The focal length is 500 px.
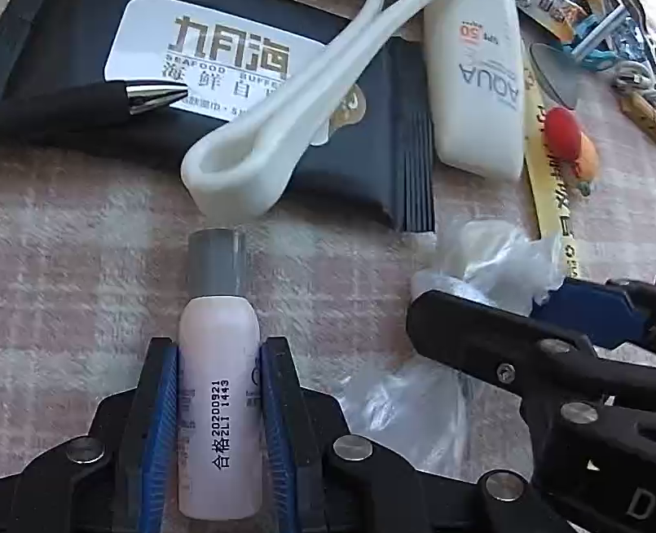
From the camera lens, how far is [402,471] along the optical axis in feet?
0.248

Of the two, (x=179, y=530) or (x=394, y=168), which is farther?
(x=394, y=168)

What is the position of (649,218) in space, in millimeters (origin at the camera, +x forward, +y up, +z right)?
(216, 19, 166)

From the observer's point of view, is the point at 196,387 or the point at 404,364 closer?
the point at 196,387

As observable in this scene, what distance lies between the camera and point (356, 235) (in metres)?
0.137

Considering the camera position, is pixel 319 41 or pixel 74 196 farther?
pixel 319 41

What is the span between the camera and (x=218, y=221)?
0.119m

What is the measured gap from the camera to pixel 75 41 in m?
0.104

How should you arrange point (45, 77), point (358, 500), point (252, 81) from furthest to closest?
point (252, 81)
point (45, 77)
point (358, 500)

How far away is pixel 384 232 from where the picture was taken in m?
0.141

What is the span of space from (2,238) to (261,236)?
64 mm

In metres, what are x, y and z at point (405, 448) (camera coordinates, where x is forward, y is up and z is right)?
(0.128, -0.048, 0.022)

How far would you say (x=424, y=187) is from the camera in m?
0.139

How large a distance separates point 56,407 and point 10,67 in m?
0.082

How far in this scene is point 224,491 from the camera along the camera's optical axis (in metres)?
0.099

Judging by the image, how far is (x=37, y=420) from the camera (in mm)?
92

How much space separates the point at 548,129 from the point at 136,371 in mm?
159

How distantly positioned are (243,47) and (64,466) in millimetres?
109

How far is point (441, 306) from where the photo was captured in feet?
0.413

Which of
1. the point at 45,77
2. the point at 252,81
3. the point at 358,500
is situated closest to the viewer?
the point at 358,500

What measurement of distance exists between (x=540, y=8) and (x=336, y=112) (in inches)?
5.91

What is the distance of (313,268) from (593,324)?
8.1cm

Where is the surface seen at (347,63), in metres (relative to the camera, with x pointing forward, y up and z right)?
(0.118, 0.050, 0.006)
